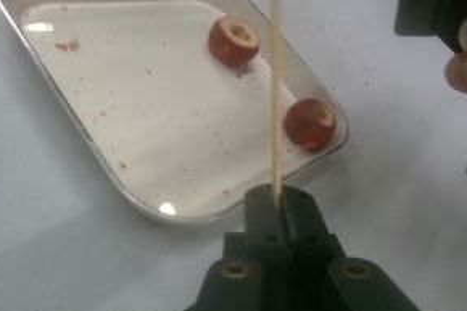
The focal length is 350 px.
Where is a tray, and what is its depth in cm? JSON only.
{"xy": [169, 110], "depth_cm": 17.6}
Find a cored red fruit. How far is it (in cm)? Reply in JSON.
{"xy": [232, 36], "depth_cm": 20.1}
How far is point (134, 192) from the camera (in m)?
0.14
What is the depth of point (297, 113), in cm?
19.9
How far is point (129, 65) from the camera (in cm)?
17.9
